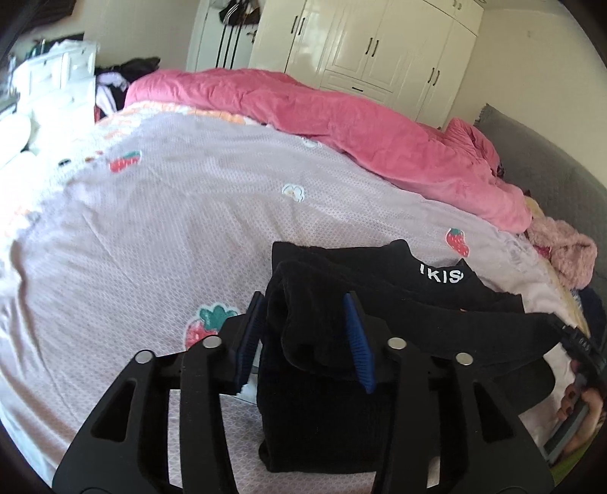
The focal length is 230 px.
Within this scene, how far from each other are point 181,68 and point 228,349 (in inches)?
137.62

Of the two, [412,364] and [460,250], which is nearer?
[412,364]

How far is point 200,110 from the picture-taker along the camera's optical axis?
521 mm

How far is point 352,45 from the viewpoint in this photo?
175.8 cm

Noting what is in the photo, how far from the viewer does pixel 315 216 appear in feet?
0.985

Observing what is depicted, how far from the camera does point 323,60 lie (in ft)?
6.253

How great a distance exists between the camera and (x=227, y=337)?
0.079 meters

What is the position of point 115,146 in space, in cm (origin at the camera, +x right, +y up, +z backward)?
(-35.3, 17.9, -30.5)

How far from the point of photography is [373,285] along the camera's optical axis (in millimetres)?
219

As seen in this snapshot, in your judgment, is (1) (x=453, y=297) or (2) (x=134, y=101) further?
(2) (x=134, y=101)

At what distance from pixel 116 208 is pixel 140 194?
0.124 ft

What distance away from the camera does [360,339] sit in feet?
0.267

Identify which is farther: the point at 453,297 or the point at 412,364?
the point at 453,297

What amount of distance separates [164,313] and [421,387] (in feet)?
0.597

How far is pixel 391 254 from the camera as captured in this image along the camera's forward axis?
268 mm

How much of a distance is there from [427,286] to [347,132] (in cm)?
38.8

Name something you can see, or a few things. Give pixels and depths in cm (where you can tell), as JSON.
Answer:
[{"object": "lilac strawberry-print bedspread", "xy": [152, 228], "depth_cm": 20.8}, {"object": "rolled pink duvet", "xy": [360, 133], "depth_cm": 48.1}, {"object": "black garment", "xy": [323, 342]}, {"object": "grey headboard", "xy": [550, 171]}]

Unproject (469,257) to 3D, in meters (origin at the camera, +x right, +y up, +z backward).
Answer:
(0.305, -0.028, -0.351)
